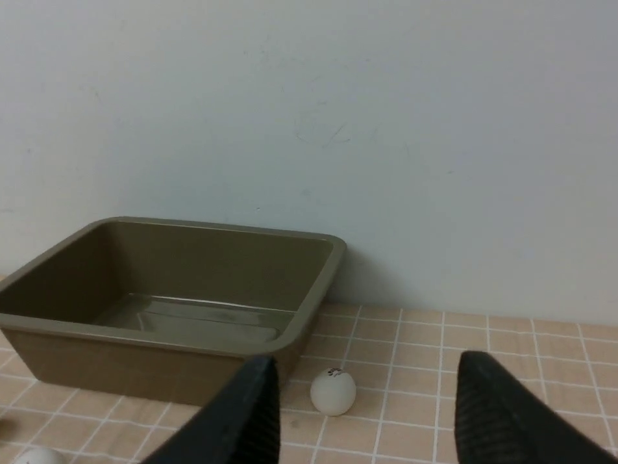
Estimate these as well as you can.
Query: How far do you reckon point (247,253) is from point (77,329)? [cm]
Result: About 21.7 cm, straight-line.
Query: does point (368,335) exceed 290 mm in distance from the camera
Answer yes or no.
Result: Yes
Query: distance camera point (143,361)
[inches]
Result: 20.2 in.
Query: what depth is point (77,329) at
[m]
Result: I'd estimate 0.500 m.
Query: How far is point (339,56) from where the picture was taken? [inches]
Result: About 23.0 in from the camera.
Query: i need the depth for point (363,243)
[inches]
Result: Looks like 26.0 in.
